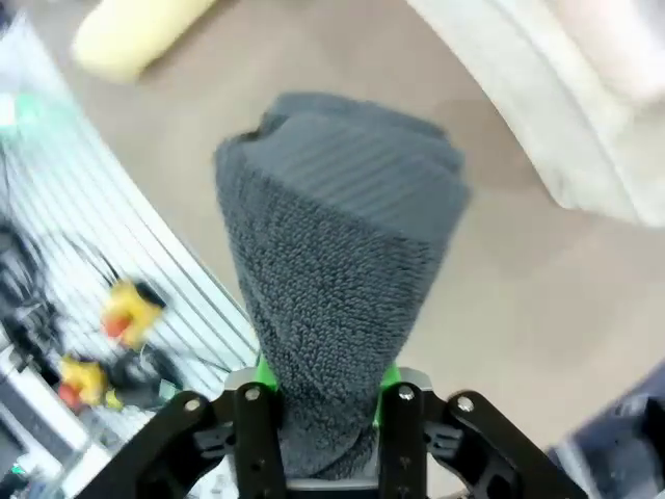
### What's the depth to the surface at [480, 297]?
14.0in

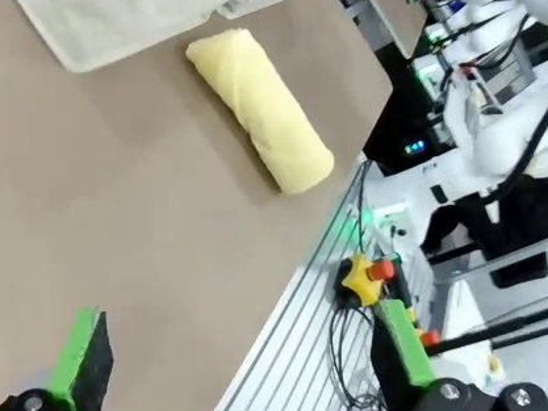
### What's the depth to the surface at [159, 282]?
16.3in

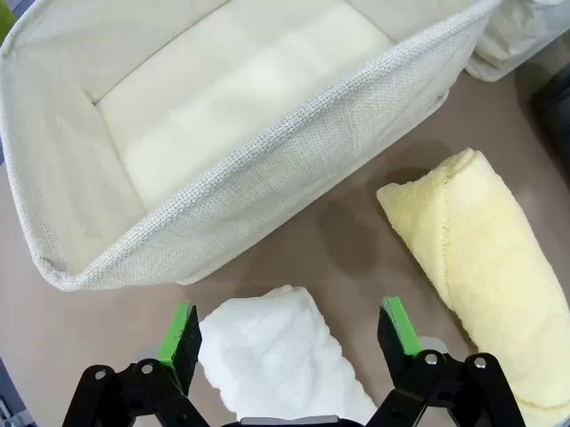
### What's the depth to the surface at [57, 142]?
7.4in

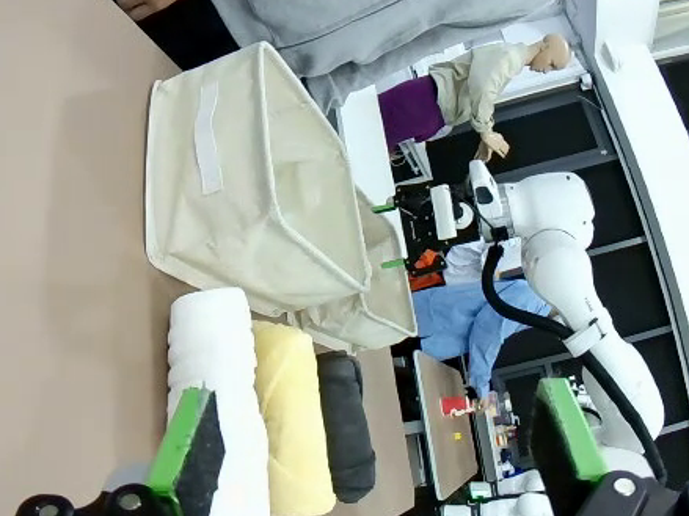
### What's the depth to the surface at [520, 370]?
166.5in

